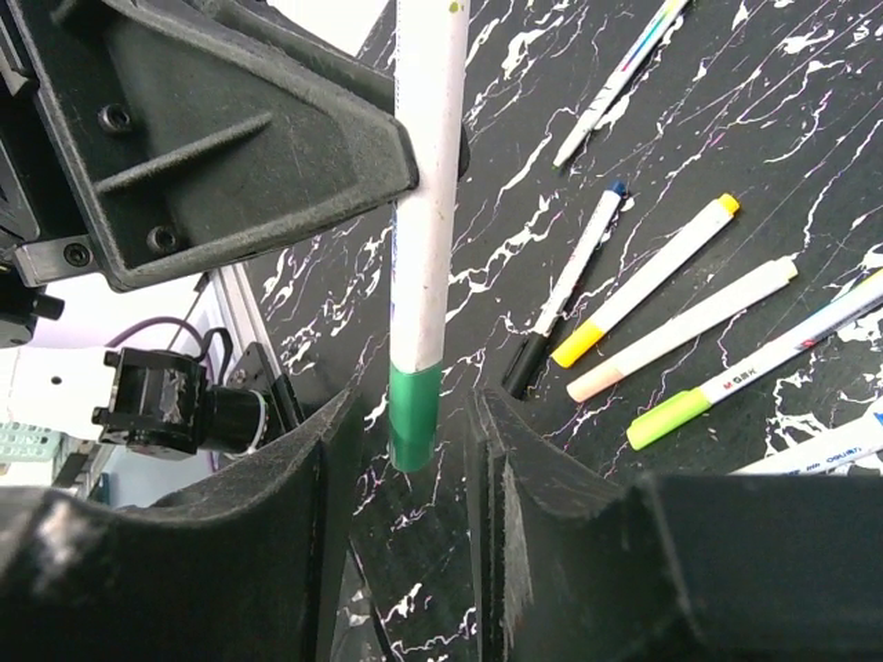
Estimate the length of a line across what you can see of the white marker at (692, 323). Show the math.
True size ≈ 12.2 cm
Endpoints: (572, 396), (793, 263)
Size in pixels = sqrt((793 - 572)^2 + (396 - 263)^2) = 258 px
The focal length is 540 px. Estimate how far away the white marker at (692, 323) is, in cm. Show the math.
Depth = focal length * true size / size in pixels = 540 * 12.2 / 258 = 25.5 cm
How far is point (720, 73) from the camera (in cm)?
29.5
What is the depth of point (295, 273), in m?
0.57
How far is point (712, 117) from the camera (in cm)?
29.2
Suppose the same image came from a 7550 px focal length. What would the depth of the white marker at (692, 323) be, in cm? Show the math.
Depth = focal length * true size / size in pixels = 7550 * 12.2 / 258 = 357.0 cm
